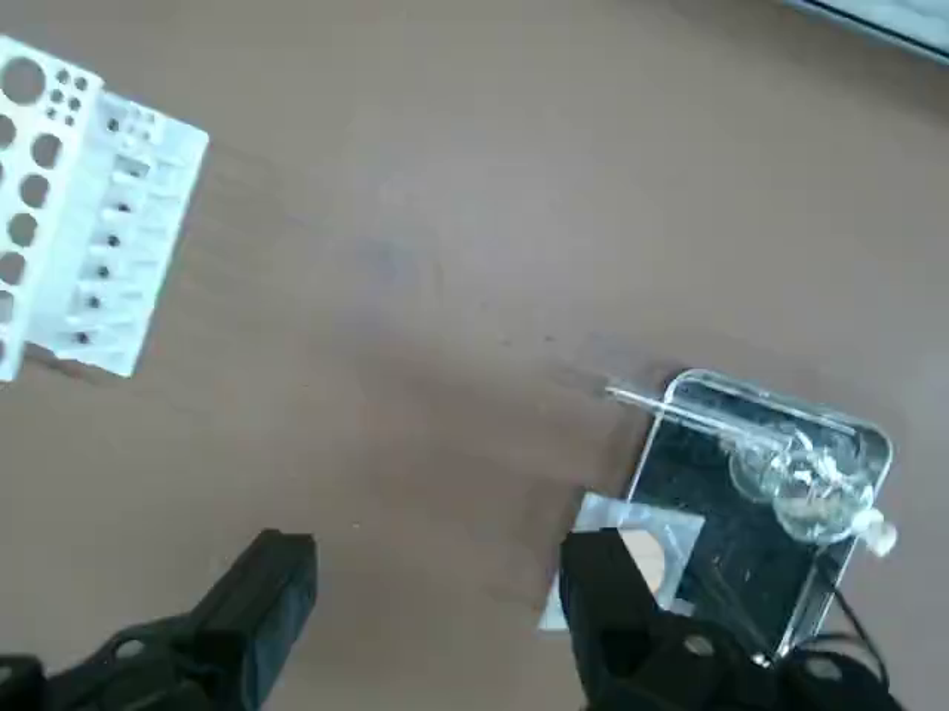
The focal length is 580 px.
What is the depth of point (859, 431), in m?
0.491
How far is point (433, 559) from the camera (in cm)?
51.6
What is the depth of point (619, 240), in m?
0.479
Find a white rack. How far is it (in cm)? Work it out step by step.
Pixel: (100, 171)
Endpoints: (104, 91), (104, 368)
Size in pixels = 368 − 91 = 277 px
Real size ≈ 22.7 cm
Depth = focal length × real size / size in pixels = 580 × 22.7 / 277 = 47.5 cm
